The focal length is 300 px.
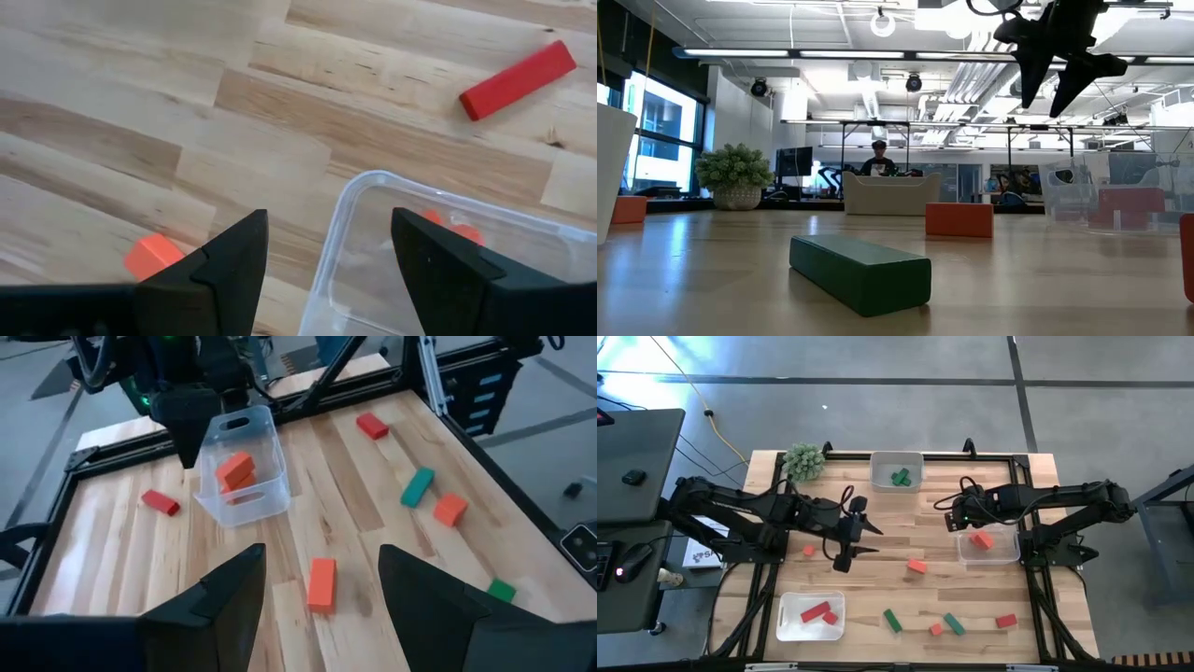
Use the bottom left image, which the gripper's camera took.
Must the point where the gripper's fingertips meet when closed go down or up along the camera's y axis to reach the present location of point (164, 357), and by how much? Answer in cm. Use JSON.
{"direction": "up", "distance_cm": 15.0}

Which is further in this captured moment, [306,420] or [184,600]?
[306,420]

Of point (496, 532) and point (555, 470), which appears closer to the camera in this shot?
point (496, 532)

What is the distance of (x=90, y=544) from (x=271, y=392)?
481 mm

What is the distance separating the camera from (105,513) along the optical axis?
552 millimetres

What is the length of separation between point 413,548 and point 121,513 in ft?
1.632

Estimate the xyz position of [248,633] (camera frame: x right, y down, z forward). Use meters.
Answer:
(-0.014, 0.034, 0.080)

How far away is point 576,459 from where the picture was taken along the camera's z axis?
1508 mm

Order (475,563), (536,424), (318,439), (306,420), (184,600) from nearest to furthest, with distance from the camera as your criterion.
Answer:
(184,600) → (475,563) → (318,439) → (306,420) → (536,424)

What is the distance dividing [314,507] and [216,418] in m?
0.248

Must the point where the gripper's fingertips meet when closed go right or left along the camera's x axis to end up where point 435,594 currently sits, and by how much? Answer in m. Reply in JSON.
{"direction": "right", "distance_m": 0.022}

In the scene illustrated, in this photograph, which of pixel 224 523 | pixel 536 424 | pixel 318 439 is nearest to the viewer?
pixel 224 523

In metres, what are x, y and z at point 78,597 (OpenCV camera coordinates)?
(-0.330, 0.135, 0.445)

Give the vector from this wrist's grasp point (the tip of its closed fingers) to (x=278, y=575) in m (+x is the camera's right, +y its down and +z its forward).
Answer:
(-0.040, 0.076, 0.305)

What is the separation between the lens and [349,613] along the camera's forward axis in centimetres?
36.6

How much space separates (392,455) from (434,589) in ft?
1.564

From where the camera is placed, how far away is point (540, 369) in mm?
2017

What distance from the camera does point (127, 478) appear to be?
604 millimetres

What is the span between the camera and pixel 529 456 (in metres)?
1.573

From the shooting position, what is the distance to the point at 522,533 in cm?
39.0

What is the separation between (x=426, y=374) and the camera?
56.8 centimetres

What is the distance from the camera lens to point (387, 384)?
625 millimetres

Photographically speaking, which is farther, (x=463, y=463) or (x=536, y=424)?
(x=536, y=424)

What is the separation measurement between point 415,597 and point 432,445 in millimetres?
496

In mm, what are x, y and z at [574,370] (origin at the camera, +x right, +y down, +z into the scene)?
(1773, -880, 1942)

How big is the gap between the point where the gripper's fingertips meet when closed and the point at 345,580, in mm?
298

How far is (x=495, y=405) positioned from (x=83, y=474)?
92.5 cm
